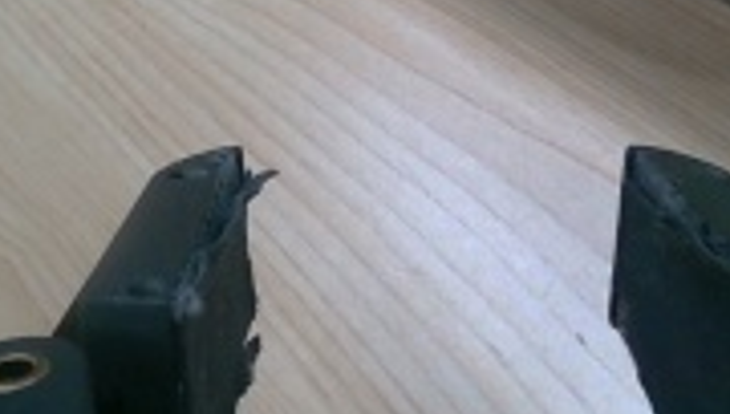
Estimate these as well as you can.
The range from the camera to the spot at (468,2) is 232 mm.
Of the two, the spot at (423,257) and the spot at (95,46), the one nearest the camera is the spot at (423,257).
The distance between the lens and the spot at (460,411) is 182 mm.
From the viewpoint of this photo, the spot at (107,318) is 71 mm away.
